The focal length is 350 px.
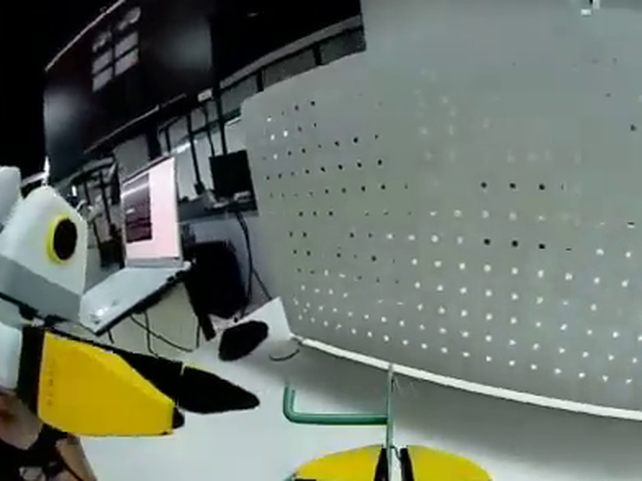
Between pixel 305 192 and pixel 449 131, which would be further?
pixel 305 192

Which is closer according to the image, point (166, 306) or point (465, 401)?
point (465, 401)

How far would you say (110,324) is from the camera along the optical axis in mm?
544

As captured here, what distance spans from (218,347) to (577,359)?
548 millimetres

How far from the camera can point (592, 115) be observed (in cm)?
18.8

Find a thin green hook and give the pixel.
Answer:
(336,419)

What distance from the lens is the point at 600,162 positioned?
0.194 meters

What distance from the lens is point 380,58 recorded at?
29.6 centimetres

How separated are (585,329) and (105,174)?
4160 mm

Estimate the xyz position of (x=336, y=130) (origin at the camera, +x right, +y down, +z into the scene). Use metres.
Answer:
(0.013, -0.119, 0.359)

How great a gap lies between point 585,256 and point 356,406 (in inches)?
11.48

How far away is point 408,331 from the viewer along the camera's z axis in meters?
0.377

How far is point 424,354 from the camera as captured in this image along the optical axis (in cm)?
37.1

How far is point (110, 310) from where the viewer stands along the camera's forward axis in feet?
1.945

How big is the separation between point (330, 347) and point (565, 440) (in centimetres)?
35.3

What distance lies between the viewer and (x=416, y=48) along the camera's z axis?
269mm

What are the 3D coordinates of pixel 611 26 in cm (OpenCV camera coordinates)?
(19.8, -17.3, 15.1)
